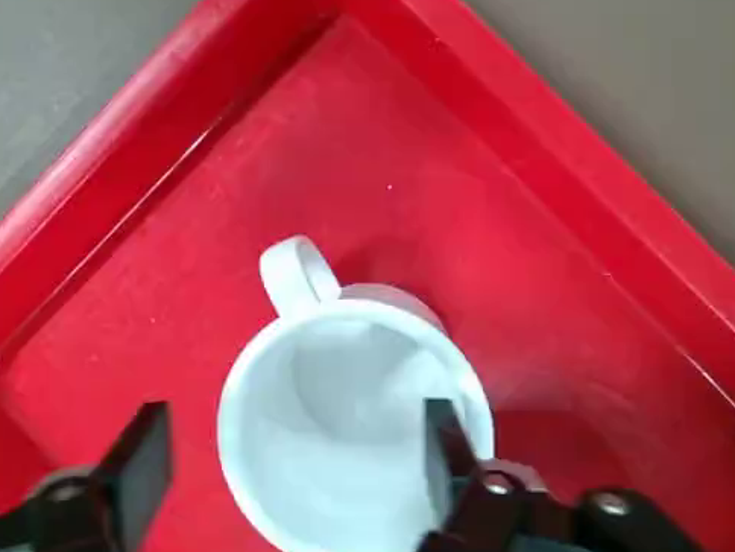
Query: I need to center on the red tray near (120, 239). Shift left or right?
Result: left
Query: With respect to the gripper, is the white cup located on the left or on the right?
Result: right
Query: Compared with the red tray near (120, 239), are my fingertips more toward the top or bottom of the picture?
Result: bottom
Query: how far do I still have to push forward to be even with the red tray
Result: roughly 8.8 cm
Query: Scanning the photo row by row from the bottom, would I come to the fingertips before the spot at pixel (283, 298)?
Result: yes
